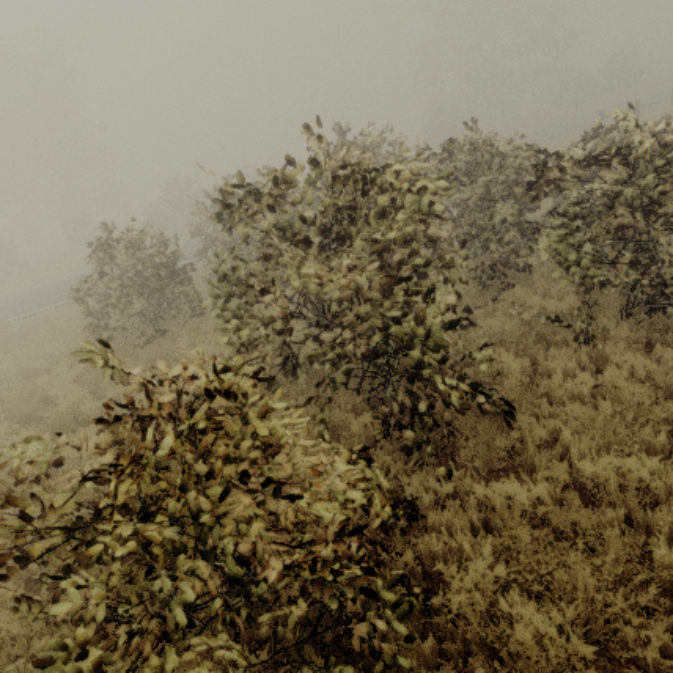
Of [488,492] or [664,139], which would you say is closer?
[488,492]

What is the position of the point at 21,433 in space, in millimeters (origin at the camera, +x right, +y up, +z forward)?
(-5325, -1608, 8147)

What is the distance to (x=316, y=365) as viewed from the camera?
26.3 ft

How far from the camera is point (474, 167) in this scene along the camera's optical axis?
9.59 metres

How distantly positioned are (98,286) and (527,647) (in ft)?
35.5

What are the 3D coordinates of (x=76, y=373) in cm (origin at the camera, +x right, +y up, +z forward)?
(-585, -80, 1085)

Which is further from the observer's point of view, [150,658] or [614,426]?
[614,426]

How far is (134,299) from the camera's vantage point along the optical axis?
36.7ft

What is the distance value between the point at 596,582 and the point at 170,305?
1031 centimetres

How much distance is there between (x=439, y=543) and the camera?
15.4 feet

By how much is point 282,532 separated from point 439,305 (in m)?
2.48

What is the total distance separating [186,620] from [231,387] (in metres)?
1.23

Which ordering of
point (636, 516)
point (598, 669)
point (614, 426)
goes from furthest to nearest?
point (614, 426), point (636, 516), point (598, 669)

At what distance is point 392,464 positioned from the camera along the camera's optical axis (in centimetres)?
586

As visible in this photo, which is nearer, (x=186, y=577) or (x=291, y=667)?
(x=186, y=577)

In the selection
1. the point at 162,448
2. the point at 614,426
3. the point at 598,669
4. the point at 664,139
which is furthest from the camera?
the point at 664,139
